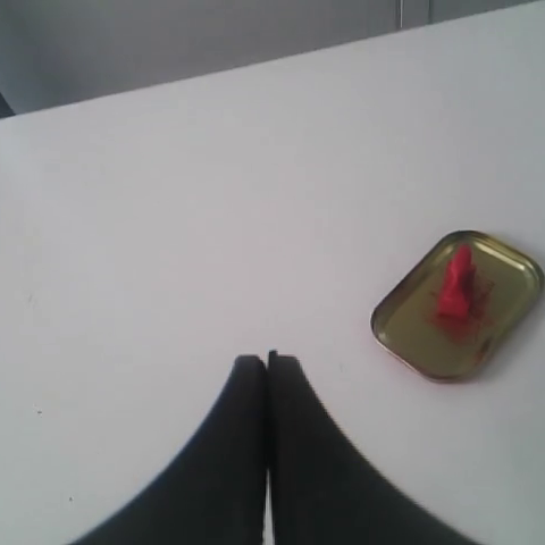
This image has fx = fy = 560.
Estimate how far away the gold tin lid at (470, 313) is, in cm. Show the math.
True size ≈ 8.4 cm
Opposite edges: (415, 267), (502, 340)
Apparent size = √((502 − 415)² + (340 − 267)²) = 114 px
Distance = focal length × true size ÷ apparent size = 560 × 8.4 ÷ 114 = 41.3 cm
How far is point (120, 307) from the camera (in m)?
0.486
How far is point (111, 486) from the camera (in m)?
0.390
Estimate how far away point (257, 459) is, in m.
0.080
